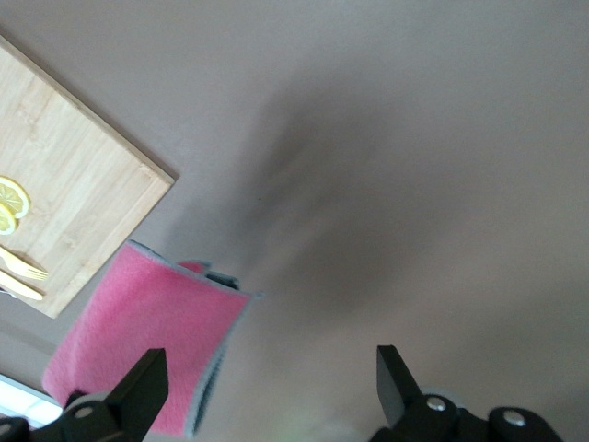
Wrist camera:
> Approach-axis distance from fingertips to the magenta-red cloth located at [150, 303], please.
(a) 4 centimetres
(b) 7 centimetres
b
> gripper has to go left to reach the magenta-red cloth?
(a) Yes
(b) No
a
